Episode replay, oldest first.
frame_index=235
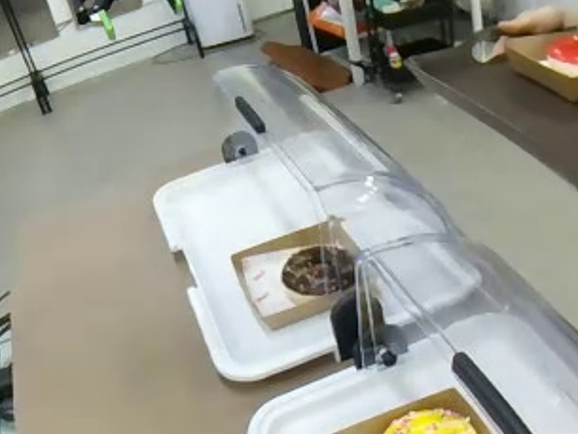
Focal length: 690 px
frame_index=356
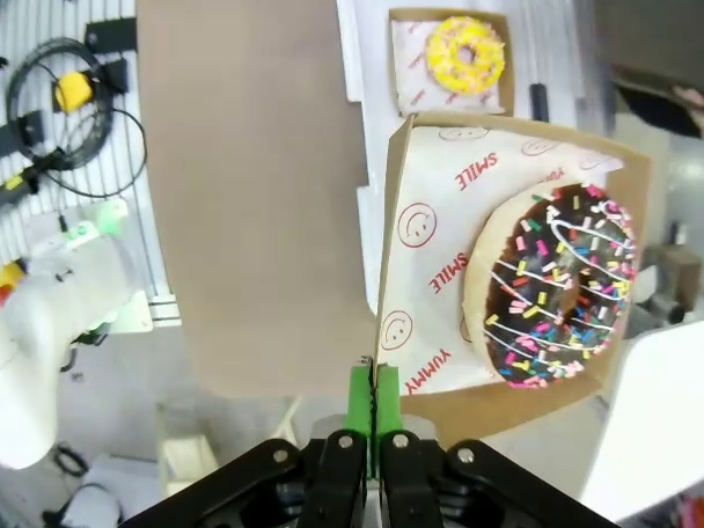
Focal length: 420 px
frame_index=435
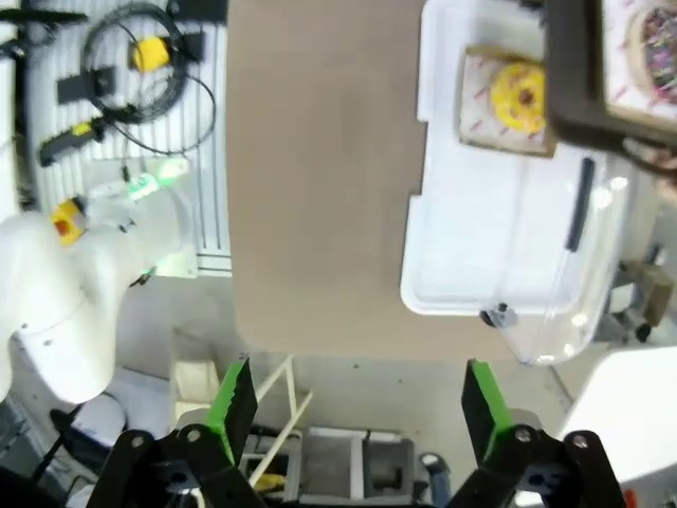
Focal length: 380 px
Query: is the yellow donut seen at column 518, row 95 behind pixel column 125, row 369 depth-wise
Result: No.
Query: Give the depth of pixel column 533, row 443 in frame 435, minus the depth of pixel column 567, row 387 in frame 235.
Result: -52.1cm.
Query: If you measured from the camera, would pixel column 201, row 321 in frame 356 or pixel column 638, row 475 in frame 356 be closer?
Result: Pixel column 201, row 321 in frame 356.
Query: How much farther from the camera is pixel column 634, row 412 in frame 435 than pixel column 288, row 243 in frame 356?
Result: 23.2cm.
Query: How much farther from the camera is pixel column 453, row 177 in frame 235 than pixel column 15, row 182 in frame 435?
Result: 200.9cm.
